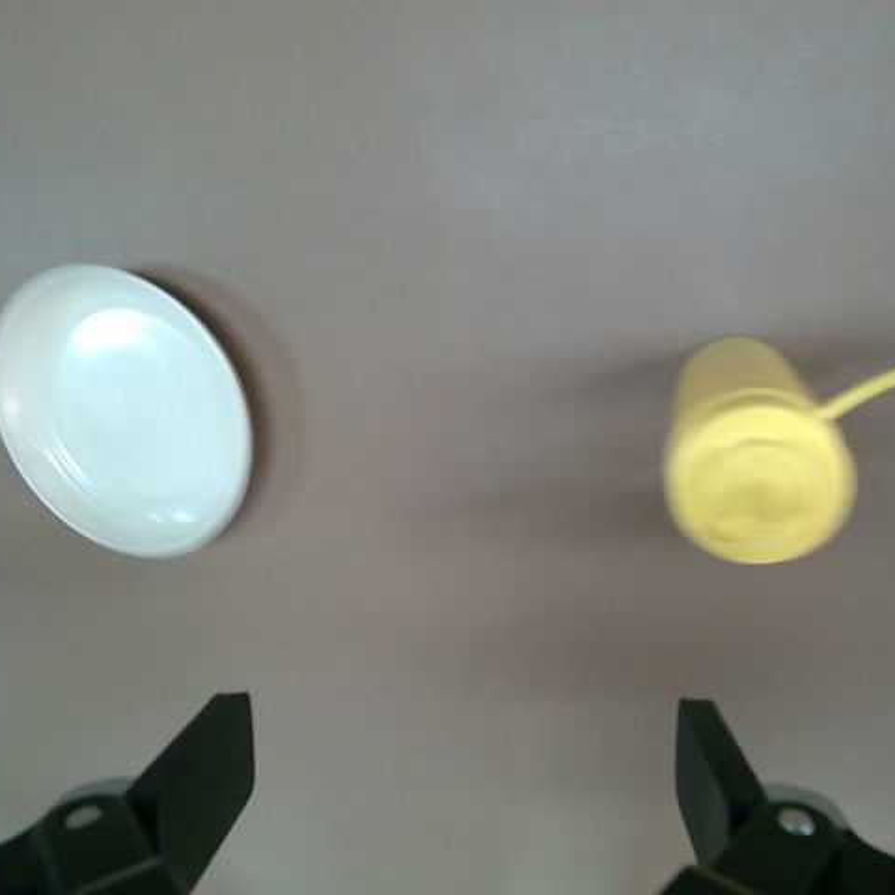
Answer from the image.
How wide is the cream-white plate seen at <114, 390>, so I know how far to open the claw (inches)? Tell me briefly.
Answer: Close to 8.1 in.
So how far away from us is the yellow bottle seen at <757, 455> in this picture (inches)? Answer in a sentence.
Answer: Its depth is about 9.9 in.
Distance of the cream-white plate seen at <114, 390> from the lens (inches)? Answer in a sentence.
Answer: The depth is 19.7 in.
